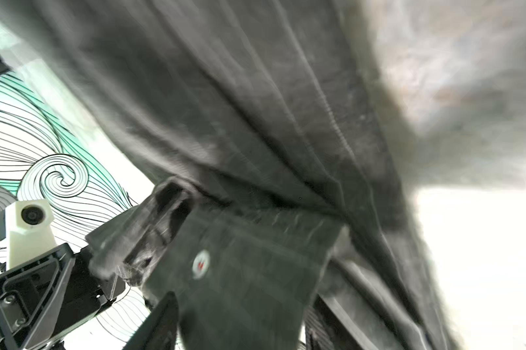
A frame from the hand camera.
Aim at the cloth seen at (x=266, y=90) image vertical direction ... Up
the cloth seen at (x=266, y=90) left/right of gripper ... Right
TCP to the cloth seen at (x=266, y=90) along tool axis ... 12 mm
